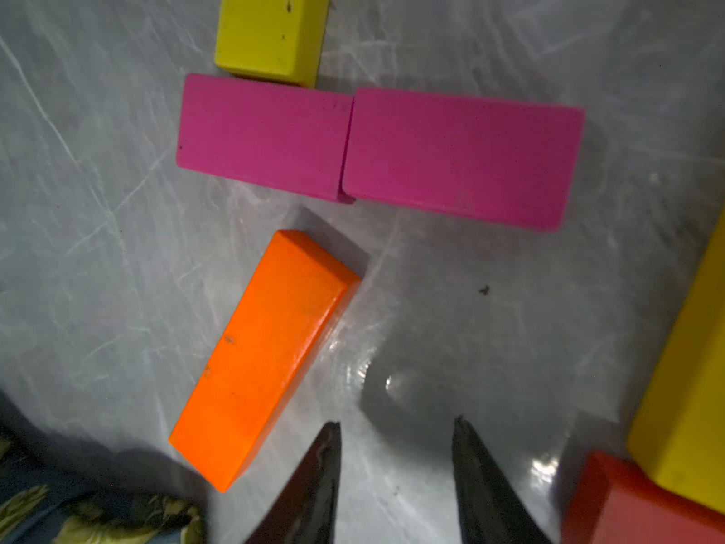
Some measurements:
Query: Could you estimate how far the point at (309, 491) is from the camera?
[A] 11.4 centimetres [B] 7.7 centimetres [C] 16.9 centimetres [D] 5.2 centimetres
Result: B
Query: How far into the scene is the lime block seen at (269, 39), counting from the camera?
[A] 9.3 centimetres [B] 6.6 centimetres [C] 13.0 centimetres [D] 18.3 centimetres
Result: A
Query: From this vantage point, how far off is the red block seen at (608, 504)?
[A] 7.6 centimetres [B] 4.0 centimetres
Result: A
Query: How much distance separates the camera from the orange block seen at (263, 358)?
[A] 30.3 centimetres [B] 10.3 centimetres [C] 14.7 centimetres [D] 21.1 centimetres
Result: B
Query: The point at (681, 515) is how far from the camera?
[A] 14.6 centimetres [B] 3.4 centimetres [C] 7.1 centimetres [D] 1.6 centimetres
Result: C
Query: What distance separates the point at (415, 476) from the camera?
[A] 10.7 centimetres [B] 6.5 centimetres
Result: A
Query: What's the range from the camera to the point at (142, 451)?
[A] 5.9 centimetres [B] 9.3 centimetres [C] 22.6 centimetres [D] 14.5 centimetres
Result: D
Query: Tell me how far into the scene the point at (571, 23) sits, measured from the camera.
[A] 30.2 centimetres [B] 15.5 centimetres [C] 58.9 centimetres [D] 7.9 centimetres
Result: D
